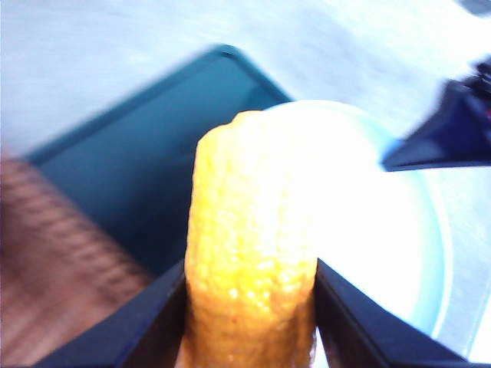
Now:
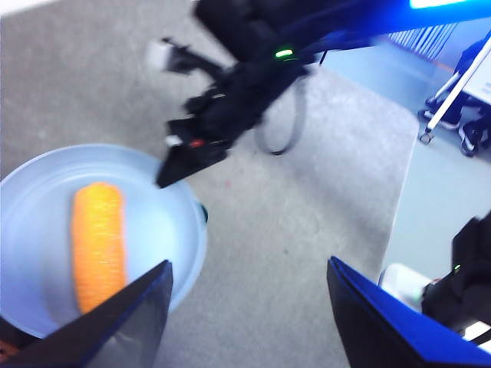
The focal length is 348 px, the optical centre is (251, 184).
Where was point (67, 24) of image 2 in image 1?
out of view
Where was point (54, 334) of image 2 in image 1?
on the gripper
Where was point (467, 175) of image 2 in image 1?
out of view
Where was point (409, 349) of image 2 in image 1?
on the gripper
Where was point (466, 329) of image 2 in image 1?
out of view
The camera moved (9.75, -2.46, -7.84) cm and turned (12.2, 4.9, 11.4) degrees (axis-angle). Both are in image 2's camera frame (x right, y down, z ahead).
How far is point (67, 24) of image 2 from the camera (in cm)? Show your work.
Match in image 1: out of view, so can't triangulate
Depth ≈ 69.8 cm
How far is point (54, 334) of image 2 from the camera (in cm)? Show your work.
Match in image 1: it moves with the camera, so can't triangulate
Depth ≈ 7.7 cm
